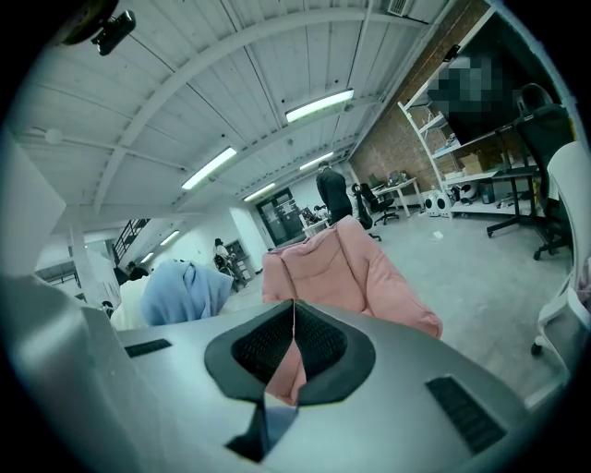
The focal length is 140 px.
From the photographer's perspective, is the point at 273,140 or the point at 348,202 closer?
the point at 348,202

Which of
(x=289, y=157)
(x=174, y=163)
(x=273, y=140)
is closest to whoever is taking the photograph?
(x=174, y=163)

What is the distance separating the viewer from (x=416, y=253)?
4.762ft

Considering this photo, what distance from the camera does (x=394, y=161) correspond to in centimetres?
301.4

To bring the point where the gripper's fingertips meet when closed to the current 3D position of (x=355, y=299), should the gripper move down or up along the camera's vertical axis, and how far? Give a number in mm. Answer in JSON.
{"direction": "down", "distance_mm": 280}

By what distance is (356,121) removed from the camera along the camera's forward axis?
3186 mm

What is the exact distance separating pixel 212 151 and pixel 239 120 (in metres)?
0.786

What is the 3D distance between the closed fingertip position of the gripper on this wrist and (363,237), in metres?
0.659

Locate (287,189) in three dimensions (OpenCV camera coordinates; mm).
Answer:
(-268, -1543, 4846)

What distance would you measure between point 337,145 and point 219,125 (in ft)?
12.698

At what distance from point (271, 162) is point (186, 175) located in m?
2.327

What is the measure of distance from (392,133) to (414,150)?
0.733 metres

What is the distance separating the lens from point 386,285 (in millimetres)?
461

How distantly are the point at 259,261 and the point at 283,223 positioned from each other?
5.228ft

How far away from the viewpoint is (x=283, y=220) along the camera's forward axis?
490.7cm

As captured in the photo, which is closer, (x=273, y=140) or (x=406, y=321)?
(x=406, y=321)

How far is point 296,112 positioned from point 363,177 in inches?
169.48

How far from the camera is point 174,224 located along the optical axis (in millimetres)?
4127

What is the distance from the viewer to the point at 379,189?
3800 mm

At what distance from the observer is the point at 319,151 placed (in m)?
4.312

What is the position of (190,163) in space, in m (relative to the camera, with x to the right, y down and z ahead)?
(-1.985, -1.313, 2.124)

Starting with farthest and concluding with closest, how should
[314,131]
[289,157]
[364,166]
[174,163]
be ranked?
1. [364,166]
2. [289,157]
3. [314,131]
4. [174,163]

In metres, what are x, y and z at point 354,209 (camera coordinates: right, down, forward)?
(1.062, -0.428, 2.380)

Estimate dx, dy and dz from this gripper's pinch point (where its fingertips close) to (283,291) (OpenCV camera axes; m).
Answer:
(-0.054, 0.266, 0.619)

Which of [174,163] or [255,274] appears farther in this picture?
[255,274]

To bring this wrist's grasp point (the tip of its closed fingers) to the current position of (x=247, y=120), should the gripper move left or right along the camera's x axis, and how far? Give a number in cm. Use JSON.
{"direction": "left", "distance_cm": 80.2}

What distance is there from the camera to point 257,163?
350.9 cm
